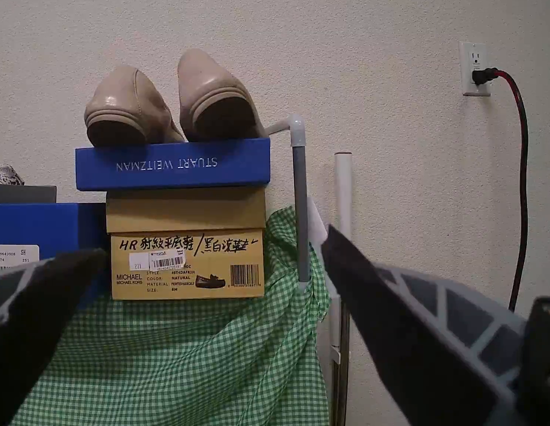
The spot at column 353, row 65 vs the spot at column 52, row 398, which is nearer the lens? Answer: spot at column 52, row 398
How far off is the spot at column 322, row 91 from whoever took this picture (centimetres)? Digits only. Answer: 66.9
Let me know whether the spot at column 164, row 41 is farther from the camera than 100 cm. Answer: nope
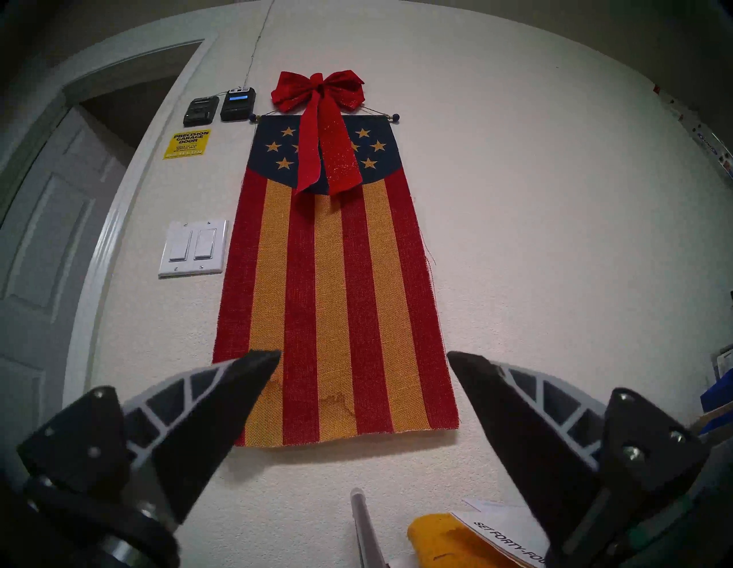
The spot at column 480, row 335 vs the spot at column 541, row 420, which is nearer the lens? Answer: spot at column 541, row 420
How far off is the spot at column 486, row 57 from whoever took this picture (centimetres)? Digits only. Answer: 97.5
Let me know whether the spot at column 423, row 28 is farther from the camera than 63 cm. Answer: yep
